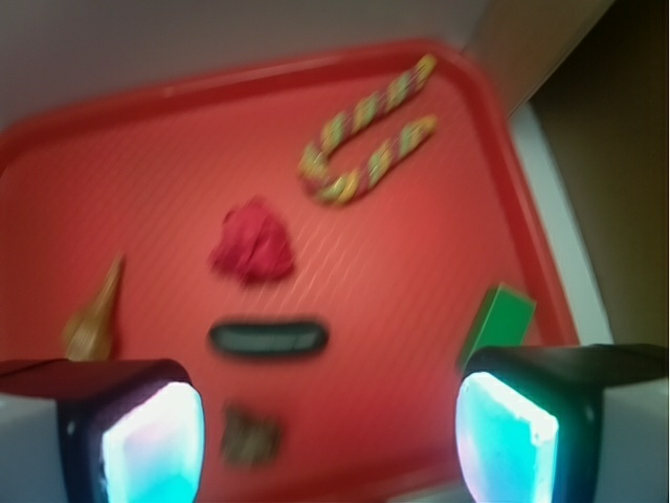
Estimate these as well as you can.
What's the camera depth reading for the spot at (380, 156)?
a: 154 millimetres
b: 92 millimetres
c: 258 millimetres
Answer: c
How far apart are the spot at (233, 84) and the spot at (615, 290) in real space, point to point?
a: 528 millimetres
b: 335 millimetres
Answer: b
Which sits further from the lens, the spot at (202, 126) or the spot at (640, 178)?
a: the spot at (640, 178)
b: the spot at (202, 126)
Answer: b
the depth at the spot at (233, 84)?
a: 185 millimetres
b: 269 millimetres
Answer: b
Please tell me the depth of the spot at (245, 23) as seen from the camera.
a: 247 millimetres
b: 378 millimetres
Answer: a
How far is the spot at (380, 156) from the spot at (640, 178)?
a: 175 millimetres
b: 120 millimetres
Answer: a
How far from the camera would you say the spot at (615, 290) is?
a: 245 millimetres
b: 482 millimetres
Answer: a
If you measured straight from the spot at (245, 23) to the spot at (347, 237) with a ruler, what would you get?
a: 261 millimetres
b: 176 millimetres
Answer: b
